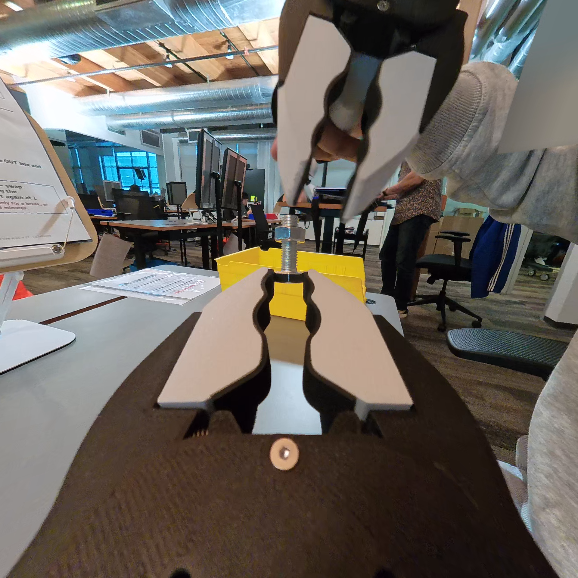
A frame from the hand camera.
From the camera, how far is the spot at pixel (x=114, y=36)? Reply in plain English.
Roughly 2.6m.
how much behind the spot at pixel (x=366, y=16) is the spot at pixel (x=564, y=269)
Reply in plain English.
I'd say 2.1m.
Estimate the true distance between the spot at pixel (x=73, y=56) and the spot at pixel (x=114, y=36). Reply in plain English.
Approximately 1.3m.
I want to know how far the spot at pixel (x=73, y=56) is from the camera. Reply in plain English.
That's 3.3m.
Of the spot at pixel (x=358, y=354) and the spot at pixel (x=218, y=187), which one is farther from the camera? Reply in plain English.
the spot at pixel (x=218, y=187)
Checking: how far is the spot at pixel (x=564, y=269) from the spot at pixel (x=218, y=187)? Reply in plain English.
roughly 3.1m
